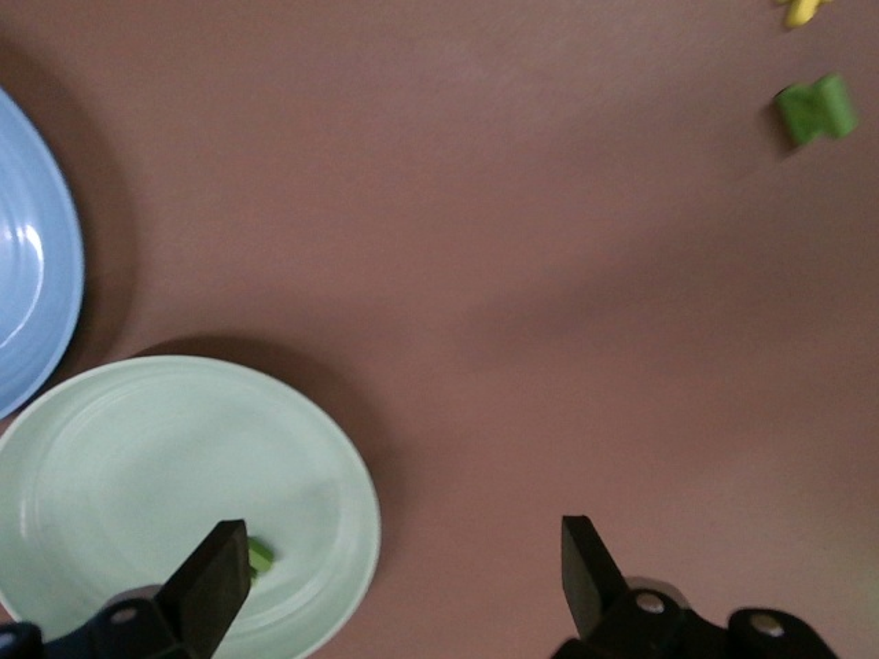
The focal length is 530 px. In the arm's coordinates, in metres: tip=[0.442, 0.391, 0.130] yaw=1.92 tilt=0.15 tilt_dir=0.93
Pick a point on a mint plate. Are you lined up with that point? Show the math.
Mint plate: at (166, 455)
Going straight down, the gripper lands at: (399, 382)
Offset right in the picture: about -0.126 m
Offset up in the picture: about -0.033 m
Picture right, in the arm's axes = (cos(yaw), sin(yaw)) = (cos(1.92), sin(1.92)) = (-0.342, 0.940)
Picture up, in the arm's axes = (-sin(yaw), cos(yaw)) = (-0.940, -0.342)
Move = offset right * picture right + offset up * picture up = -0.126 * (-0.342, 0.940) + (-0.033) * (-0.940, -0.342) = (0.074, -0.107) m
Target = tip + move = (0.442, 0.391) + (0.074, -0.107) = (0.516, 0.284) m
Distance to move = sqrt(0.074^2 + (-0.107)^2) = 0.130 m
Lined up (within 0.02 m)? 0.130 >= 0.02, so no
